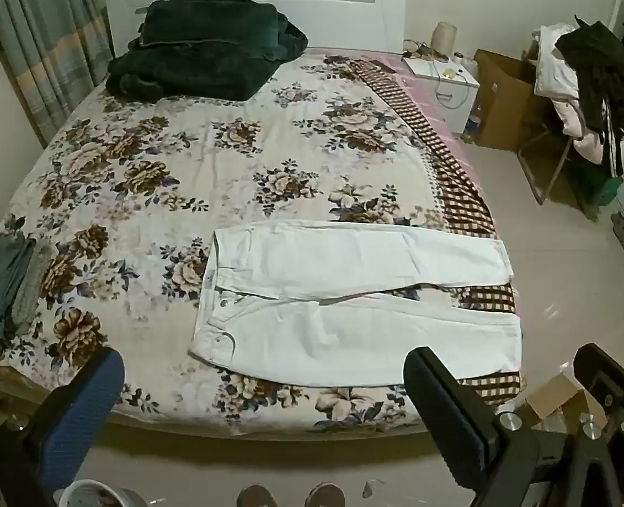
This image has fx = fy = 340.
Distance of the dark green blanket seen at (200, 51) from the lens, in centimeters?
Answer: The depth is 122.6 centimeters.
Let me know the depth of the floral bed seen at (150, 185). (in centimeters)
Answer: Looks like 96.1 centimeters.
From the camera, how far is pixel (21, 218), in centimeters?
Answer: About 83.7 centimeters.
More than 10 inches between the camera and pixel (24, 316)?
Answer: Yes.
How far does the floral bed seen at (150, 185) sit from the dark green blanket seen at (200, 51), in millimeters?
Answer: Straight line: 720 millimeters.
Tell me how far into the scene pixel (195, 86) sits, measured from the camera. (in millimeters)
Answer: Approximately 1242 millimeters.
